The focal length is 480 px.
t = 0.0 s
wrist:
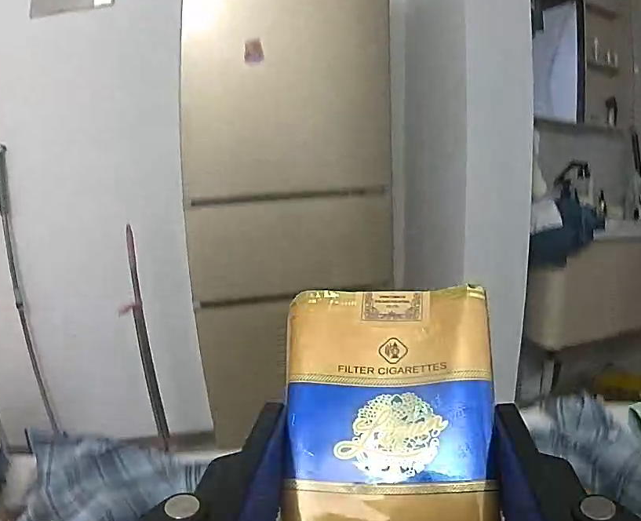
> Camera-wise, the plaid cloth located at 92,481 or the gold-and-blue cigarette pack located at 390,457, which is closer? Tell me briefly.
Looks like the gold-and-blue cigarette pack.
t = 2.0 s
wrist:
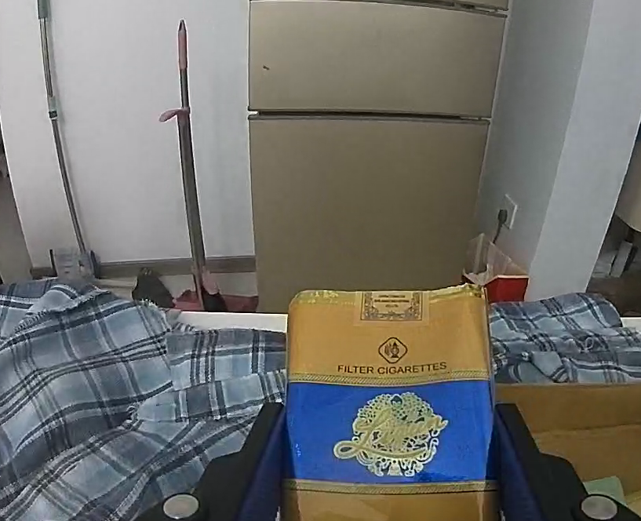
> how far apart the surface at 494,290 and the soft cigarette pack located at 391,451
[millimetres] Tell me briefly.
Somewhere around 1280 millimeters.
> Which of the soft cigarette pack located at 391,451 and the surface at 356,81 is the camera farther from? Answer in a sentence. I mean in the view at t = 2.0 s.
The more distant is the surface at 356,81.
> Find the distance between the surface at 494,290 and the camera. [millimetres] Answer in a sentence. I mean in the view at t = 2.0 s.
I'd estimate 1295 millimeters.
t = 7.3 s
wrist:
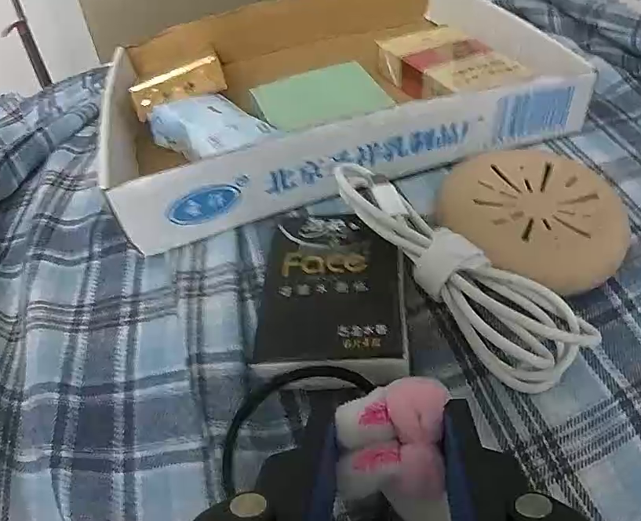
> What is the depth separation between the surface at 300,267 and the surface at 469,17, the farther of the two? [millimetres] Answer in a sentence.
That's about 132 millimeters.
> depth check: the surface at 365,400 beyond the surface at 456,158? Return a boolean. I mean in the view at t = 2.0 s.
False
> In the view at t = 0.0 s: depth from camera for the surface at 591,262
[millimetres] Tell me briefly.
About 1449 millimeters from the camera.
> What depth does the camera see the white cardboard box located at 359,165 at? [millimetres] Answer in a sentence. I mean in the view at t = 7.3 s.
The camera is 185 millimeters from the white cardboard box located at 359,165.
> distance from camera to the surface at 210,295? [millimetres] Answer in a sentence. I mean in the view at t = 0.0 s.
It's about 1162 millimeters away.
